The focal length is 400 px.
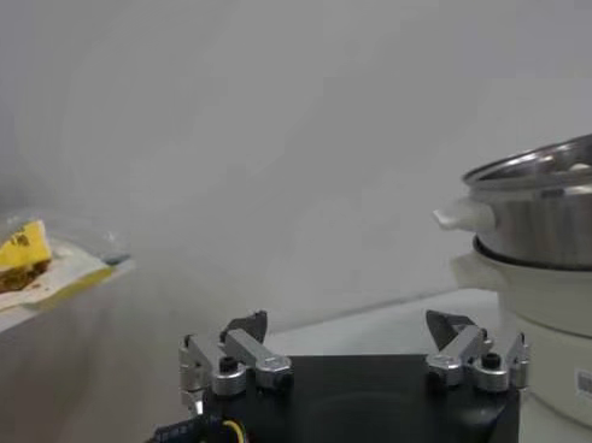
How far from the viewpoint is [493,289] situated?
350 mm

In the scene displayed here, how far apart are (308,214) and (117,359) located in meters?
0.472

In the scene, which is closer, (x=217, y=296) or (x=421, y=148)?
(x=421, y=148)

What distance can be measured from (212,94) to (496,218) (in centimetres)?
51.5

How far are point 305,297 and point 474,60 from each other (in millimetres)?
493

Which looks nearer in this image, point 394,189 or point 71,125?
point 394,189

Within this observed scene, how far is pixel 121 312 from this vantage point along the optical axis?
2.540 feet

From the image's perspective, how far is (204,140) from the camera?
27.40 inches

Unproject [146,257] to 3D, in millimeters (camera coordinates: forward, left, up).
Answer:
(747, 272, -65)

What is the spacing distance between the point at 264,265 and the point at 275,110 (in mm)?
272

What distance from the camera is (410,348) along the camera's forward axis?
1.735ft

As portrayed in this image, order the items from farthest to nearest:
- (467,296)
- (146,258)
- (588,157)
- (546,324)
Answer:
1. (146,258)
2. (467,296)
3. (588,157)
4. (546,324)

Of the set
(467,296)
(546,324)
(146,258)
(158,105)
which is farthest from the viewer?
(146,258)

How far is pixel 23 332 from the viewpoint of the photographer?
0.812 metres

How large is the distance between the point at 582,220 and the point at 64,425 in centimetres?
97.4

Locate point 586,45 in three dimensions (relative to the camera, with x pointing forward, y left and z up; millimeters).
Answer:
(592, -462, 281)

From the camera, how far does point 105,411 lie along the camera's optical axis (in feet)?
2.668

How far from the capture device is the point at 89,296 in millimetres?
779

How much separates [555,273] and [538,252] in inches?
0.88

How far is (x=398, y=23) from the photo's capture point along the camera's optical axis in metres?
0.627

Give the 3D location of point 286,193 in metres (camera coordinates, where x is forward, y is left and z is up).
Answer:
(0.694, 0.015, 0.049)

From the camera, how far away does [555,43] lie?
59.9 cm

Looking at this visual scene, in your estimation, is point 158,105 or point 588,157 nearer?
point 588,157
